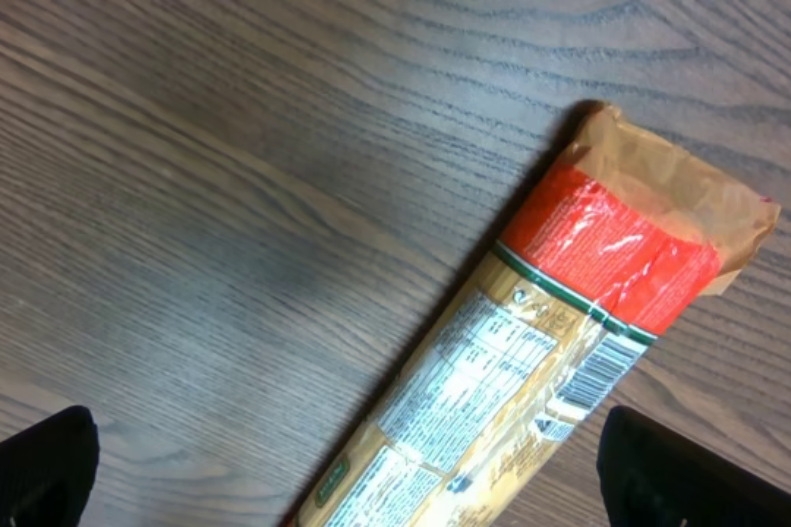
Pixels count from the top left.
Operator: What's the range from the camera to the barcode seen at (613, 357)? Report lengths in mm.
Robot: approximately 201 mm
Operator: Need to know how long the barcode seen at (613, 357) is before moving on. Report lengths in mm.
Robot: approximately 38 mm
